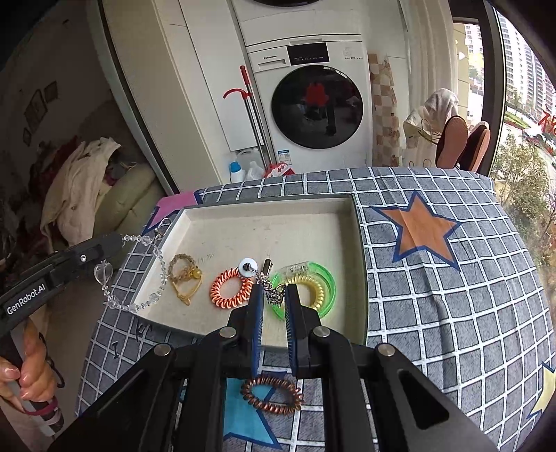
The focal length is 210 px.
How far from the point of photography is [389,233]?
10.39 inches

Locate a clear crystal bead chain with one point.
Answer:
[139,275]

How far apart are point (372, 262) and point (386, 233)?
5.3cm

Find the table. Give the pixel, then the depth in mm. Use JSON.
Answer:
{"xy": [451, 295], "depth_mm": 181}

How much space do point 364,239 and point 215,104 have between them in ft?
3.726

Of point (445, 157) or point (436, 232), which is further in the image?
point (445, 157)

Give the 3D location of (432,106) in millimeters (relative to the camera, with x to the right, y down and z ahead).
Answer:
(640, -522, 548)

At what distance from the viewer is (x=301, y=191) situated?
0.366m

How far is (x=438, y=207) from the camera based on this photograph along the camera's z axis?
27.2cm

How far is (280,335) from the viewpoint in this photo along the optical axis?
8.29 inches

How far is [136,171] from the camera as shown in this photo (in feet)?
3.016

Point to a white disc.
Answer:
(248, 268)

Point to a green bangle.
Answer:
(325, 281)

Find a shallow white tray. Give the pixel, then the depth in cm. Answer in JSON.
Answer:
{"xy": [263, 219], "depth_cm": 33.7}

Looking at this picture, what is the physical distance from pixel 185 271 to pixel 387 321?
0.873 ft

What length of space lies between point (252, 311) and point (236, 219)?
27.4 cm

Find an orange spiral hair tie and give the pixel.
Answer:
(231, 288)

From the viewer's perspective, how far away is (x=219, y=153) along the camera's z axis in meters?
1.062

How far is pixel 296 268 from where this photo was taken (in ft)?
0.804

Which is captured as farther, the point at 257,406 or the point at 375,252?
the point at 375,252

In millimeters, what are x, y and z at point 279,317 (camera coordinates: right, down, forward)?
(8, 88, 225)

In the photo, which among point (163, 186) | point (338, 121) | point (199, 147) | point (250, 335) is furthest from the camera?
point (163, 186)

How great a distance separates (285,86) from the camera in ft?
2.911
